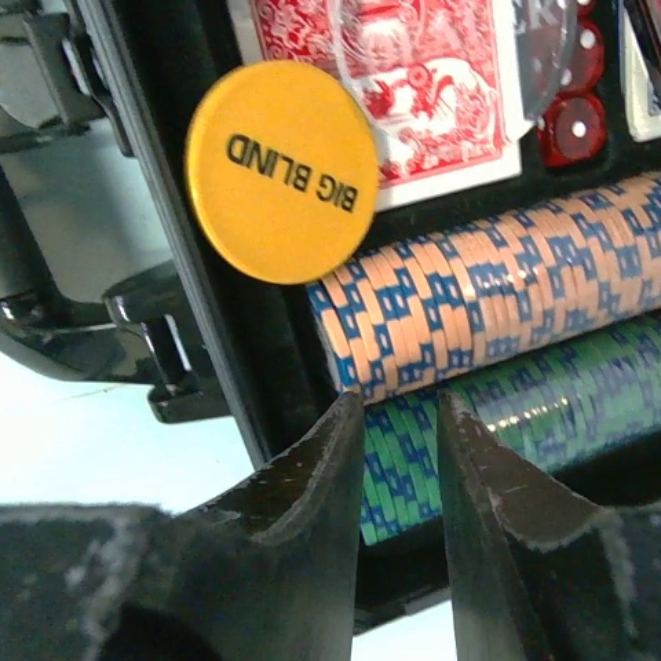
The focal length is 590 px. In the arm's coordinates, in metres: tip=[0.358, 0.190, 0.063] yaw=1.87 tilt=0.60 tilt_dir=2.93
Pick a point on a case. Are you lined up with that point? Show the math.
Case: pixel (159, 44)
Going straight down, the gripper lands at: (393, 392)
Offset right in the picture ≈ -0.046 m
Offset up in the picture ≈ 0.081 m
Picture right, in the arm's axes = (cos(yaw), sin(yaw)) = (cos(1.87), sin(1.87)) = (-0.295, 0.956)
Picture up, in the arm's axes = (-sin(yaw), cos(yaw)) = (-0.956, -0.295)
Move = offset right × picture right + offset up × picture up = -0.046 × (-0.295, 0.956) + 0.081 × (-0.956, -0.295) = (-0.064, -0.068) m
New position = tip + move = (0.358, 0.190) + (-0.064, -0.068) = (0.294, 0.122) m
Length of the move = √((-0.064)² + (-0.068)²) = 0.093 m
Lined up (within 0.02 m)? 0.093 ≥ 0.02, so no
